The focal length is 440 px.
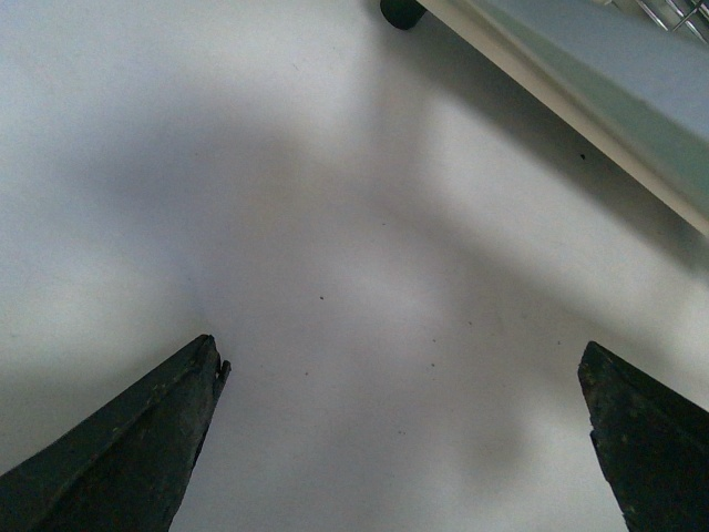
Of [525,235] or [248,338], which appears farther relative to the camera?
[525,235]

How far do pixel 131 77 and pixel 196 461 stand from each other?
0.097 m

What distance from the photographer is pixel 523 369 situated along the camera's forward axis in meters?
0.163

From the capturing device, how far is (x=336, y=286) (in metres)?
0.130

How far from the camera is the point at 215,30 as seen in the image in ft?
0.432

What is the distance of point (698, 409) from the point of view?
75 mm

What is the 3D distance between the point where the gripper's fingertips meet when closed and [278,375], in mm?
33

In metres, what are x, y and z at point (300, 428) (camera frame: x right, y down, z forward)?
(-0.014, 0.040, 0.112)

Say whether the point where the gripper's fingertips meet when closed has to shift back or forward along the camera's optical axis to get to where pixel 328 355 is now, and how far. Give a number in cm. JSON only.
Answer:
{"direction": "forward", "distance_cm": 2.1}

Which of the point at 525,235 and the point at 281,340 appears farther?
the point at 525,235

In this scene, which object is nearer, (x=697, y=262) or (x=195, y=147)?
(x=195, y=147)

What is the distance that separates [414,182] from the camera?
0.158m

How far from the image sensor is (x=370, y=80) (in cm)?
16.0

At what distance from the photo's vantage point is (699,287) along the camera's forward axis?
0.273m

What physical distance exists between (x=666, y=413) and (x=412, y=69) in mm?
148

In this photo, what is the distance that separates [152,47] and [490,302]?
0.442 ft

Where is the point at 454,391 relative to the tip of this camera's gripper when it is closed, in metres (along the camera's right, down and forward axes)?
(0.022, 0.020, 0.040)

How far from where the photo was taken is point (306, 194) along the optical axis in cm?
13.3

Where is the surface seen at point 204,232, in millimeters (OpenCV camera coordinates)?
(-38, -10, 113)

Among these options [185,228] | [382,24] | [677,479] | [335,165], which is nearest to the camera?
[677,479]

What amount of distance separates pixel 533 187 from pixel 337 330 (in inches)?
4.92

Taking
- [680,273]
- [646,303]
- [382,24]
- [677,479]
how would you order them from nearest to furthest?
[677,479] < [382,24] < [646,303] < [680,273]

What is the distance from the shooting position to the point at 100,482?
6.2 centimetres

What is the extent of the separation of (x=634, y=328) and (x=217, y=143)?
0.684ft

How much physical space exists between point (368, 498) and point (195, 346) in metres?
0.064

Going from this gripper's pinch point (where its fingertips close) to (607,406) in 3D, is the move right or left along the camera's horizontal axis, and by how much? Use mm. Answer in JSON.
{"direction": "right", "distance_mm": 41}

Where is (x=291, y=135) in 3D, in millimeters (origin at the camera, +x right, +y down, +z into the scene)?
(-19, -42, 136)
